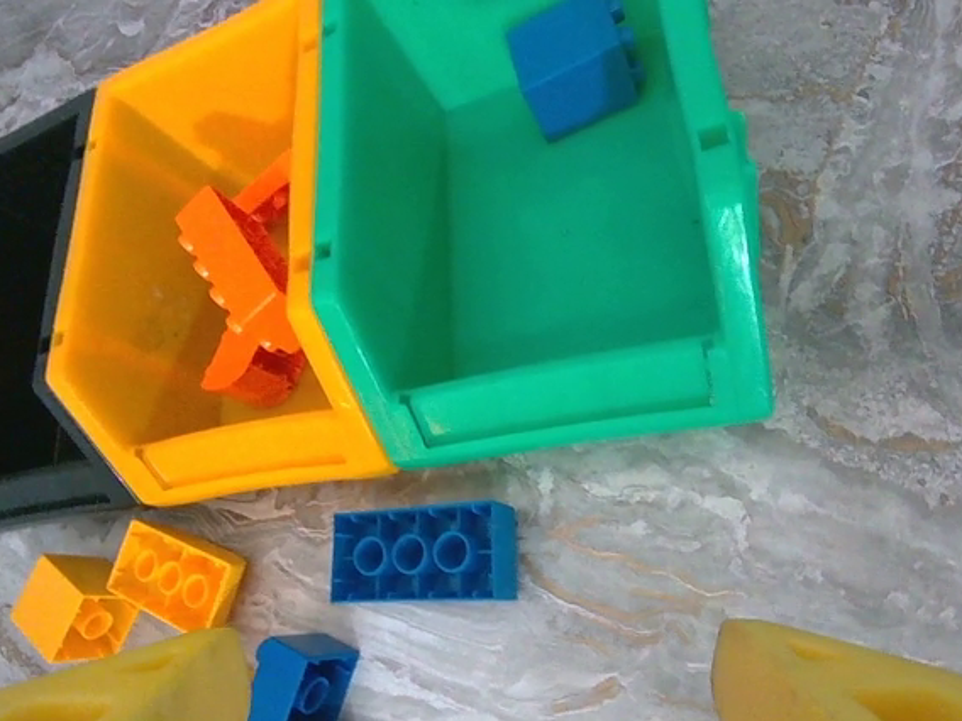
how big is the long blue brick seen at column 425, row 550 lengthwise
6.7 centimetres
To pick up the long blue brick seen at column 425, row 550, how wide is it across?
3.1 centimetres
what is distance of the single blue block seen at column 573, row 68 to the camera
23.5 centimetres
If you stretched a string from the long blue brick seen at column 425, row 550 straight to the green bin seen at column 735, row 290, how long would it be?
12.6 centimetres
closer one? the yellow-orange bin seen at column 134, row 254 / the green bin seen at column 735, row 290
the green bin
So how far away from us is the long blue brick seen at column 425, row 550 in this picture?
22.2 centimetres
